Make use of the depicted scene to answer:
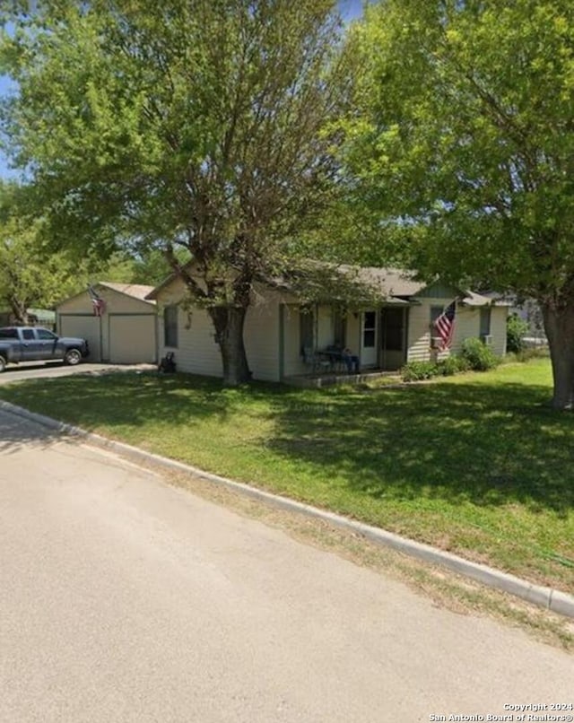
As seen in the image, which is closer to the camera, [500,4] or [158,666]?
[158,666]

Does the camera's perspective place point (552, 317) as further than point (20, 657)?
Yes

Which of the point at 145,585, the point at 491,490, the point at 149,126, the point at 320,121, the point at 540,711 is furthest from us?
the point at 320,121

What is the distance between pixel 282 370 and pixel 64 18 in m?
9.77

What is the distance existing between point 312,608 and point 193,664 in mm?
989

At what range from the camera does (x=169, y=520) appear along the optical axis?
19.1ft

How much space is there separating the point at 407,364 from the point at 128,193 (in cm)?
1061

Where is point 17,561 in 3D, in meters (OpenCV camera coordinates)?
(-2.18, 1.62, 4.72)

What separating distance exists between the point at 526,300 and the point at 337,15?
24.8 ft

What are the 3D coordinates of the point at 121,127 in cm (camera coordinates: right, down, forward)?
(-280, -395, 984)

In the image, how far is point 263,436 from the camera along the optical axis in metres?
9.38

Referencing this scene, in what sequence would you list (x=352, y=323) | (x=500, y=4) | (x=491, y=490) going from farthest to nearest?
1. (x=352, y=323)
2. (x=500, y=4)
3. (x=491, y=490)

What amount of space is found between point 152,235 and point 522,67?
7353 mm

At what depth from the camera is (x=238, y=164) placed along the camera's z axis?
42.8ft

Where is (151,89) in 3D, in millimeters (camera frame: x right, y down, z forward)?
(-2595, -5198, 11117)

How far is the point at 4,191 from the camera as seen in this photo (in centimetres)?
1197

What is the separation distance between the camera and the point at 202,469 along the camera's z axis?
750 cm

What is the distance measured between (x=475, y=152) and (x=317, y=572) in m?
6.36

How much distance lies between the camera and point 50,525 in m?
5.60

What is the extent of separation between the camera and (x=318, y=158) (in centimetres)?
1394

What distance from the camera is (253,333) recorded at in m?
17.8

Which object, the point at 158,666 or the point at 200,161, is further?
the point at 200,161

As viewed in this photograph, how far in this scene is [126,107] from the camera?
33.5ft
